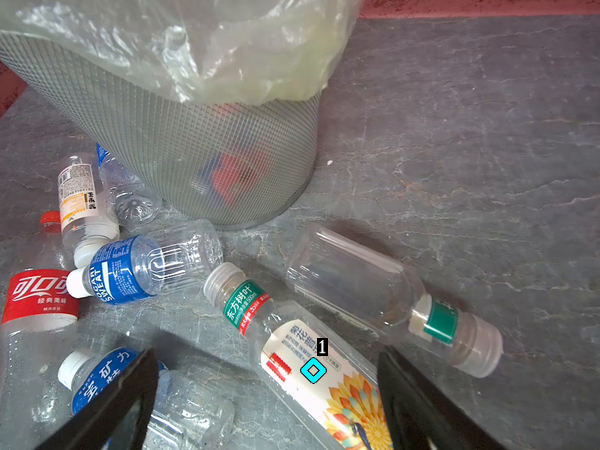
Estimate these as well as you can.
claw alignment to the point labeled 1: Right 3.7 cm, down 8.3 cm
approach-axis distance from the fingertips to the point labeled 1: 5.2 cm
